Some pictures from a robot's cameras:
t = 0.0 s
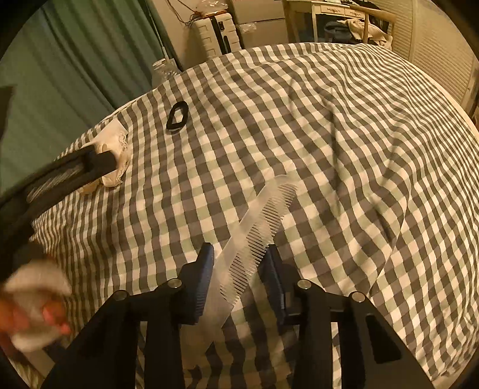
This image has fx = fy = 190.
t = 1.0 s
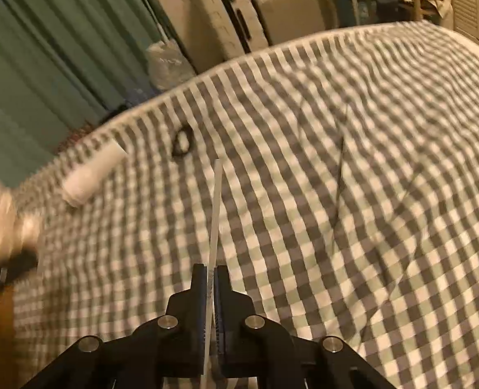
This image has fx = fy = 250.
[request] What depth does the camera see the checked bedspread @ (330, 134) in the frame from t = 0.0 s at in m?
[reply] 0.146 meters
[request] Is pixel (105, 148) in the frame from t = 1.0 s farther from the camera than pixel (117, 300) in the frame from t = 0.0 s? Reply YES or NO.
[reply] YES
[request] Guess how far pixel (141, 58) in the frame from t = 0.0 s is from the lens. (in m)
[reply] 1.205 meters
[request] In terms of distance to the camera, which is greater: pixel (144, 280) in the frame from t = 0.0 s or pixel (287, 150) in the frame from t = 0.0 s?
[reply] pixel (287, 150) in the frame from t = 0.0 s
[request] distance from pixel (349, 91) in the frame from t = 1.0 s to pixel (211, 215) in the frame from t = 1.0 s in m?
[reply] 0.186 meters
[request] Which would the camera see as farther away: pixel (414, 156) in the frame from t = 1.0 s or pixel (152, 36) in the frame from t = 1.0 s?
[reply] pixel (152, 36) in the frame from t = 1.0 s
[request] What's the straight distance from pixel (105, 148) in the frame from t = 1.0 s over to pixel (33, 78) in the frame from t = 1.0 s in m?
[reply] 1.654 meters
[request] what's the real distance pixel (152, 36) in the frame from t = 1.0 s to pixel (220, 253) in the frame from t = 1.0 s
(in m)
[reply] 1.902 meters
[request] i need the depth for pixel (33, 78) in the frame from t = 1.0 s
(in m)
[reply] 1.141 meters
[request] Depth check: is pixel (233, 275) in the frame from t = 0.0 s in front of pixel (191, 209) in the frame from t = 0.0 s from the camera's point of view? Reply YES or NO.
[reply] YES
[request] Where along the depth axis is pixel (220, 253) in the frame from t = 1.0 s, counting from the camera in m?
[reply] 0.193 meters
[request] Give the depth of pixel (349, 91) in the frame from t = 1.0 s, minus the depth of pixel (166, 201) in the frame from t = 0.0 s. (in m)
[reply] 0.078 meters
